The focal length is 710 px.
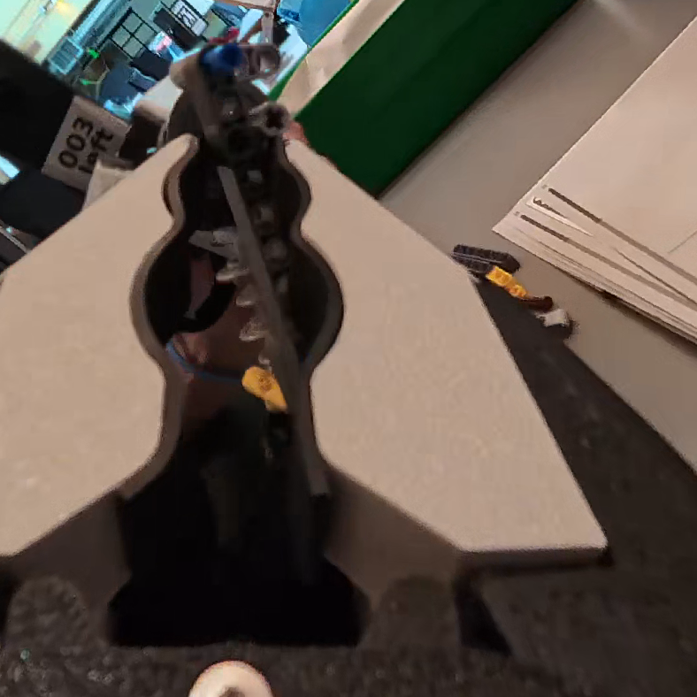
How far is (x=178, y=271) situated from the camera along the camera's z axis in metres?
0.103

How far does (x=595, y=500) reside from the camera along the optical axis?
76 millimetres

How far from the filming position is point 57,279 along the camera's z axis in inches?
3.57

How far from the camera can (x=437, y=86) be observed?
0.555m

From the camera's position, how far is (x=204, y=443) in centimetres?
45.2

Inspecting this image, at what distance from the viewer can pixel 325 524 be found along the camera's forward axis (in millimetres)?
77

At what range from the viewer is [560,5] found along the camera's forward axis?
54.2 centimetres

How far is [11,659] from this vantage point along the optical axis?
5.5 centimetres

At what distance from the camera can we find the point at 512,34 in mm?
546
